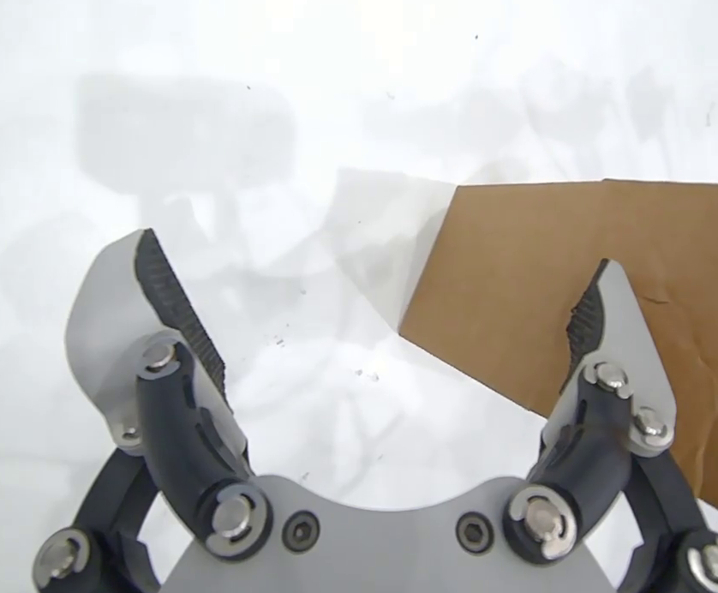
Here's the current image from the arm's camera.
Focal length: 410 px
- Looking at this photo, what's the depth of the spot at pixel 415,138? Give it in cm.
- Its depth is about 17.8 centimeters.
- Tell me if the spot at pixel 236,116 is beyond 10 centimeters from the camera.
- yes
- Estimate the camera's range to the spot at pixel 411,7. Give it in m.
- Maybe 0.163 meters.
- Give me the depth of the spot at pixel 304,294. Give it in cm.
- About 17.4 centimeters.
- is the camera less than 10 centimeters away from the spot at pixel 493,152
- no
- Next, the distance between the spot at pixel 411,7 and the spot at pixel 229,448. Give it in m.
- Best guess: 0.180 meters.
